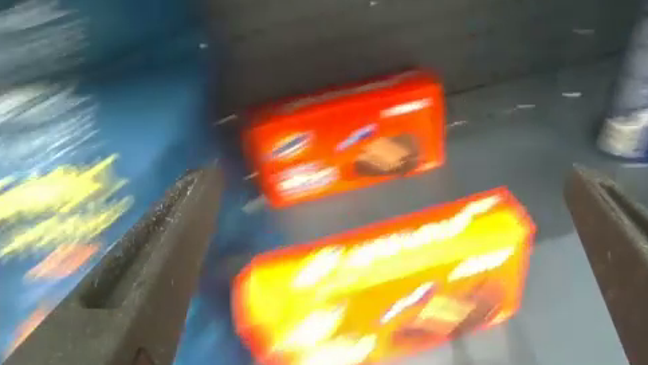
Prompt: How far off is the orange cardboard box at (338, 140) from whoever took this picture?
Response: The camera is 0.413m from the orange cardboard box at (338, 140).

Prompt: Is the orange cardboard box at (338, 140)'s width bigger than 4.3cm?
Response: Yes.

